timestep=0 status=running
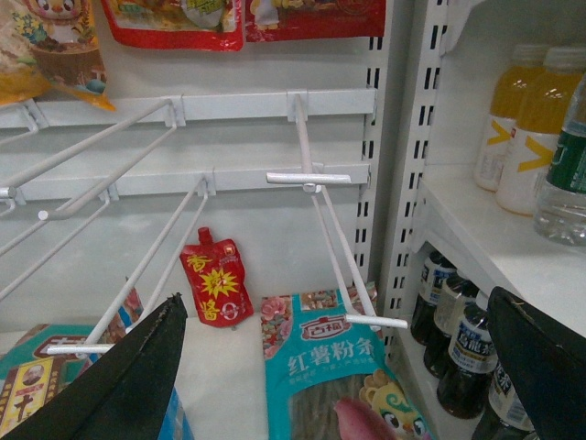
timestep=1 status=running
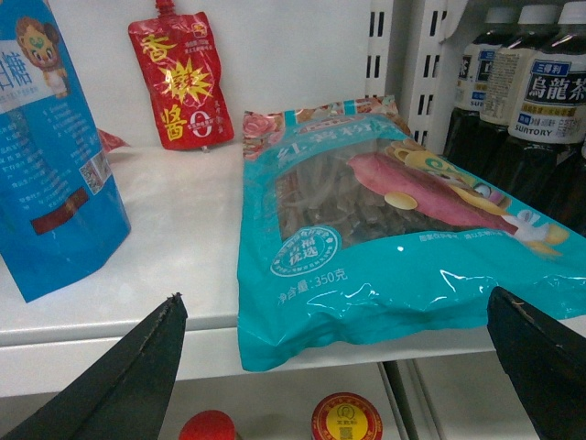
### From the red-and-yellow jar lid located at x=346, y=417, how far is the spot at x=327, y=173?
~9.1 in

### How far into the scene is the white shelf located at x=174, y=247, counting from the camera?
~10.8 in

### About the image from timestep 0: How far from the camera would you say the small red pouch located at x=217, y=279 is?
~23.3 in

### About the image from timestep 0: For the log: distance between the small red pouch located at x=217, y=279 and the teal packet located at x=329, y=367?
~8.9 in

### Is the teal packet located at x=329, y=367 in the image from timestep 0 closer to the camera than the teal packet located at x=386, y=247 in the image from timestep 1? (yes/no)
no

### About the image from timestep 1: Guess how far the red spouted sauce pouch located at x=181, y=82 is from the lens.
~17.1 in

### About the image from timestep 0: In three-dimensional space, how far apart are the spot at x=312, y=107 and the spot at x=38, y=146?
~14.0 in

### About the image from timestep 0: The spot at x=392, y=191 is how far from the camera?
~23.5 in

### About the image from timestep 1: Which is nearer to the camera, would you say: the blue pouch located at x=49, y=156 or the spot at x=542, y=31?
the blue pouch located at x=49, y=156

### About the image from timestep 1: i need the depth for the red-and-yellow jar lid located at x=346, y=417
~13.8 in

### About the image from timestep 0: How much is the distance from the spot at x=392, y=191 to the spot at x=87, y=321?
~21.7 in

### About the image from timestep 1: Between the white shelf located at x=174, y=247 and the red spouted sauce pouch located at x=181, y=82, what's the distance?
~9.9 in

